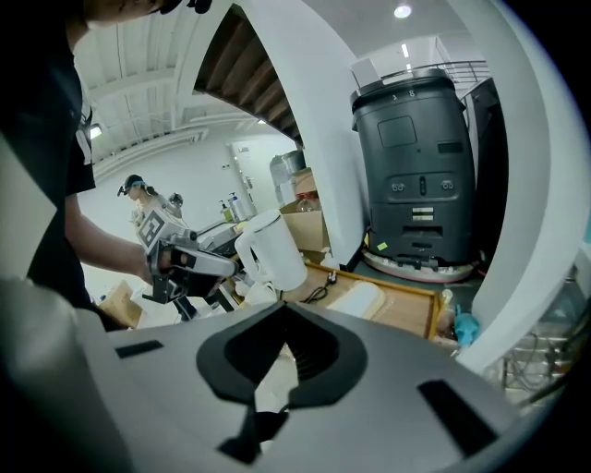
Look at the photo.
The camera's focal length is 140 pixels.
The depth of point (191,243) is 9.5 inches.
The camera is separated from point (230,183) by 114.8 inches.
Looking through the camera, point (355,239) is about 36.6 inches away.
